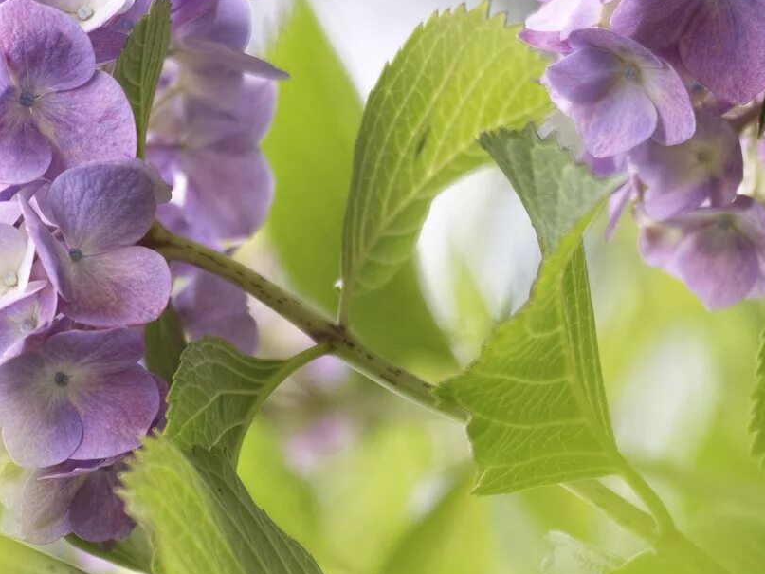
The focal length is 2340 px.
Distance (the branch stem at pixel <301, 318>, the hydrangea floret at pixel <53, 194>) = 6.0 centimetres
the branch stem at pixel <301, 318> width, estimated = 0.5 centimetres
